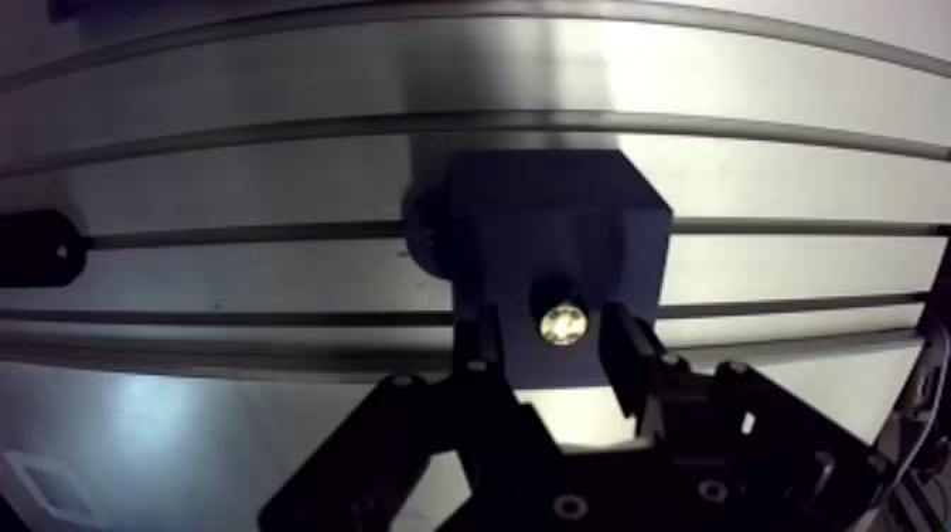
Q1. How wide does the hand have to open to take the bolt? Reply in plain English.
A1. It measures about 1.5 centimeters.

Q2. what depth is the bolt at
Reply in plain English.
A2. I'd estimate 17.8 centimeters.

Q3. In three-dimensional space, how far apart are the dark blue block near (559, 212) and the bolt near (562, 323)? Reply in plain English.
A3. Looks like 3.7 centimeters.

